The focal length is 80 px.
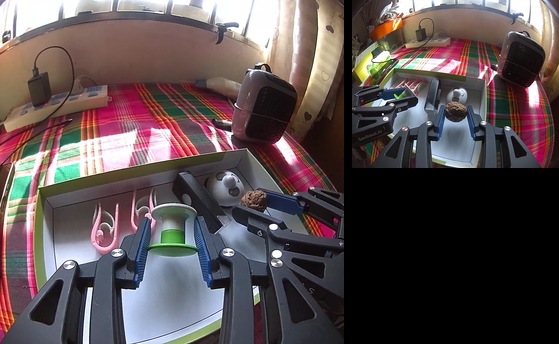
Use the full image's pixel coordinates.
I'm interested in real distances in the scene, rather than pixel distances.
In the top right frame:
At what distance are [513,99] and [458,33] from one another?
16.39 inches

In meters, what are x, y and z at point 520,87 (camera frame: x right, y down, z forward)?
(0.177, 0.007, 0.170)

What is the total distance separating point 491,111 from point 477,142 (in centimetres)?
6.7

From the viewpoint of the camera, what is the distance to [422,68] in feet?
0.745

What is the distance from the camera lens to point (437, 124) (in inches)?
2.93

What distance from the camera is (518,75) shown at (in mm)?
152

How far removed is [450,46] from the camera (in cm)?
34.4

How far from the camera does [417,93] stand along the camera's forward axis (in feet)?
0.536

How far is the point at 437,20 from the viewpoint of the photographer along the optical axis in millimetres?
349

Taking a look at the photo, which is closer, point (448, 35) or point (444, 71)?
point (444, 71)

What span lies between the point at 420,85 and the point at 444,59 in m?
0.132

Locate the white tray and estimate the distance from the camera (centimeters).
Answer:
[455, 147], 9.6 centimeters

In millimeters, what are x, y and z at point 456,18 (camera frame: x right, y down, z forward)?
(5, -351, 329)

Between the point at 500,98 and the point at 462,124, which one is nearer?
the point at 462,124

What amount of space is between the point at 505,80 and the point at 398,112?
0.234m

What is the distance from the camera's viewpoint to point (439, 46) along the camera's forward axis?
0.332 metres

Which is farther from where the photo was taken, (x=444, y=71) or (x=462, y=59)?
(x=462, y=59)

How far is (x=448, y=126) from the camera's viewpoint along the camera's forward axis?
12.2 centimetres
